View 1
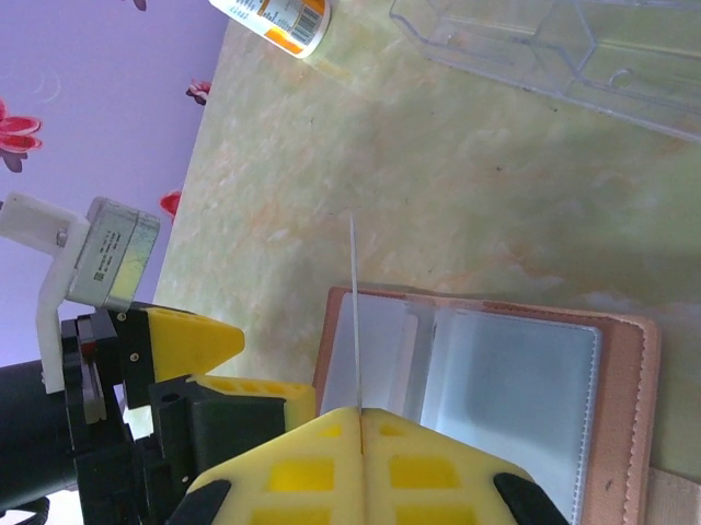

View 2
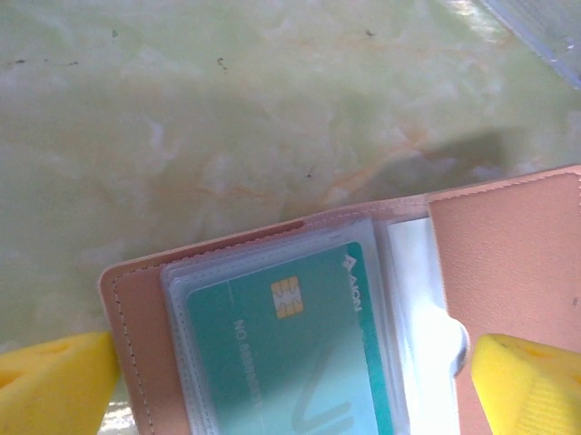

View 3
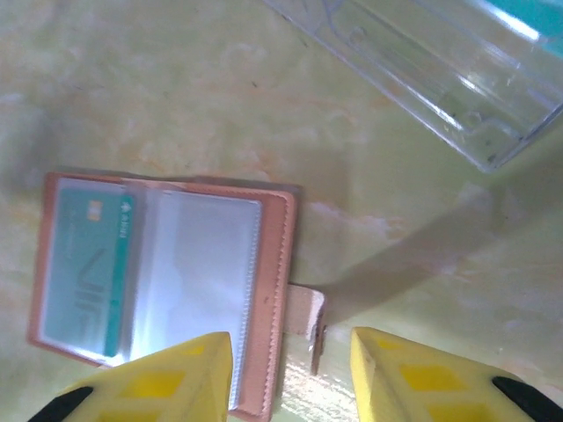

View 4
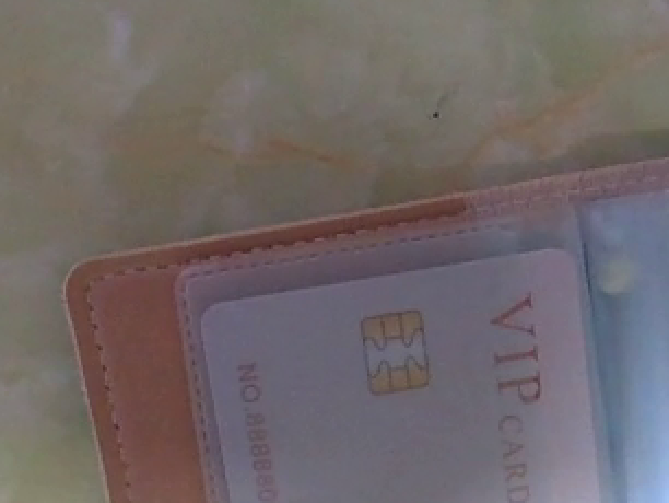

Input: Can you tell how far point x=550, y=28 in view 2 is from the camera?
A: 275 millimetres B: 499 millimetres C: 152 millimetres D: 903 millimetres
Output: C
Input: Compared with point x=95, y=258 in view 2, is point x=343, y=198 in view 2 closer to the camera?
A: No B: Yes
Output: A
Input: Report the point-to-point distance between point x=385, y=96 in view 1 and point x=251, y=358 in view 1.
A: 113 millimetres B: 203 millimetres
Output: B
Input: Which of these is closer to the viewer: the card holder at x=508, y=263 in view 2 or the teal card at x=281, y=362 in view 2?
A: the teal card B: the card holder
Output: A
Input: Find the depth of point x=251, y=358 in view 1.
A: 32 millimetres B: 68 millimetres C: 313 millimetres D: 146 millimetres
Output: C
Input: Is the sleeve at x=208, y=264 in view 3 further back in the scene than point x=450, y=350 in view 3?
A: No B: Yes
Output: B
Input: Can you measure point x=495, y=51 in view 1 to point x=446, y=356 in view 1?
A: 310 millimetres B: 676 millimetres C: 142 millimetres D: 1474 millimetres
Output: C
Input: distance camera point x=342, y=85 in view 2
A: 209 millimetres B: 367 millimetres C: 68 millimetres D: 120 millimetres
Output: D
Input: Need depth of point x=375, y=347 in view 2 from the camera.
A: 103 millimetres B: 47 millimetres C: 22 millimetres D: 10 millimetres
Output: A
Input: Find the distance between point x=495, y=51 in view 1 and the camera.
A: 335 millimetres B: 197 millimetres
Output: B
